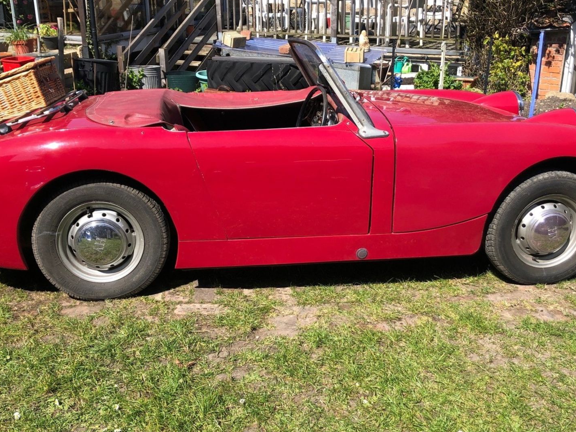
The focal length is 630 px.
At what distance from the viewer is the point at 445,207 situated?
366cm

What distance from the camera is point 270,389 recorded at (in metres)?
2.92

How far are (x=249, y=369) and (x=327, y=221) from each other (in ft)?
3.21

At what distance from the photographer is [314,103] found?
4285 millimetres

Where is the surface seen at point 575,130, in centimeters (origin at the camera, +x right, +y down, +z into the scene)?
(172, -51, 376)

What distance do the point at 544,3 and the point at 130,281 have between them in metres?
9.09

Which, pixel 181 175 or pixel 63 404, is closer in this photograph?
pixel 63 404

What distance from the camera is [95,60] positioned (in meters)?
9.05

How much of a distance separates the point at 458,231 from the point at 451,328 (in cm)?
60

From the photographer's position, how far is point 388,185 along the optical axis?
11.7 feet

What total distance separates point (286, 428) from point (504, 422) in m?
0.92

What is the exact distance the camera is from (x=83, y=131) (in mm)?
3504

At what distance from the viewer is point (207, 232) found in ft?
11.7

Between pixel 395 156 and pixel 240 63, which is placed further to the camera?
pixel 240 63

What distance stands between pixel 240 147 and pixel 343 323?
1.13 m

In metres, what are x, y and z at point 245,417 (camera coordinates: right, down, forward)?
(-0.18, 0.87, 2.72)

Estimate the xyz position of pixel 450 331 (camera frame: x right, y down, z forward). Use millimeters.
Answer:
(874, 623, 3409)

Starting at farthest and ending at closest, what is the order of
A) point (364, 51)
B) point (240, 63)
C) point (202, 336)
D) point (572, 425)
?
point (364, 51), point (240, 63), point (202, 336), point (572, 425)

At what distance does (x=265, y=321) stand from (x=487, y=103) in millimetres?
2548

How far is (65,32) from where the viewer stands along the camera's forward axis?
13.1 m

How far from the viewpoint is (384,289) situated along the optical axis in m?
3.88

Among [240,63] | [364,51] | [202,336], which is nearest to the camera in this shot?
[202,336]

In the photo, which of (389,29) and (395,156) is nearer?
(395,156)
